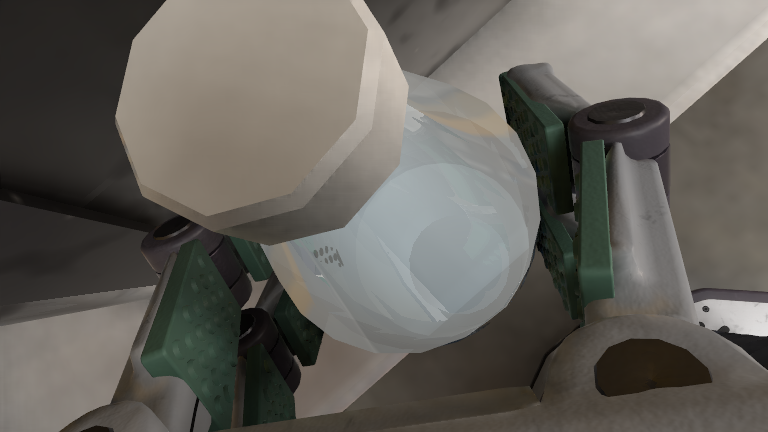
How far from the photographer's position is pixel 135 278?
0.23 m

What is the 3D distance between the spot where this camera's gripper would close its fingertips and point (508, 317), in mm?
856

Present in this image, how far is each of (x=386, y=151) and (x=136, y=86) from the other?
2.7 centimetres

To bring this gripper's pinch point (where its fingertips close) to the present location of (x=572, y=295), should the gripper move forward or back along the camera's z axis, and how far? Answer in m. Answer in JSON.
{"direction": "back", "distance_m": 0.025}

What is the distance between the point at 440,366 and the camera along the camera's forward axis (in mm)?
937

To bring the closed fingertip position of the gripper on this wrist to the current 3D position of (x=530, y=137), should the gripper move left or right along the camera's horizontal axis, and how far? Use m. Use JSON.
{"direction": "right", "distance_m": 0.025}

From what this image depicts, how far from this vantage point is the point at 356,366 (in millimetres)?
279

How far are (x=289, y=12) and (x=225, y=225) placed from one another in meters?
0.02

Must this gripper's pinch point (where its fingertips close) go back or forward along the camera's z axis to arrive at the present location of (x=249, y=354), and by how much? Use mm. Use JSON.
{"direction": "back", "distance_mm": 27}

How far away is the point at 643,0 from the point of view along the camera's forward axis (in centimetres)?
27.7

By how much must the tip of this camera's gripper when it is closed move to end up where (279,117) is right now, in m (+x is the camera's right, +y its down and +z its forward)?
(-0.017, -0.006, -0.088)

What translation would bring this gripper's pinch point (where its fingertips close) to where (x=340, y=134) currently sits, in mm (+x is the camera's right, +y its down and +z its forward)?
(-11, -4, -90)

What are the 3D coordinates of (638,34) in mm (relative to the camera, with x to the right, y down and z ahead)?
(154, -110, 274)

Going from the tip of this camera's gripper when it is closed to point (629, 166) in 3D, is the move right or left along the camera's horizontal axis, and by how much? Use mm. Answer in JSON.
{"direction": "right", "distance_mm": 31}

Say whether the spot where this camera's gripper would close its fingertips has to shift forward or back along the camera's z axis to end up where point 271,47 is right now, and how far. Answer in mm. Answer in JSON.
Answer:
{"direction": "back", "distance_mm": 86}

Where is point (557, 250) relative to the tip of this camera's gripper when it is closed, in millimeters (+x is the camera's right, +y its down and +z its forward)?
(32, 11, -26)

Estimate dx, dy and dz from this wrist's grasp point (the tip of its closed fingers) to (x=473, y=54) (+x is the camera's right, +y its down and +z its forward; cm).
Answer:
(5.1, -10.3, 17.0)

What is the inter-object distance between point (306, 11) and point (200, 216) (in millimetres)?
22

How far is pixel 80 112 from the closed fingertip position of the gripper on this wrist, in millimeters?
103

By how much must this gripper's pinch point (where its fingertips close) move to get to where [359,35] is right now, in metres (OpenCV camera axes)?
(-0.010, -0.013, -0.088)
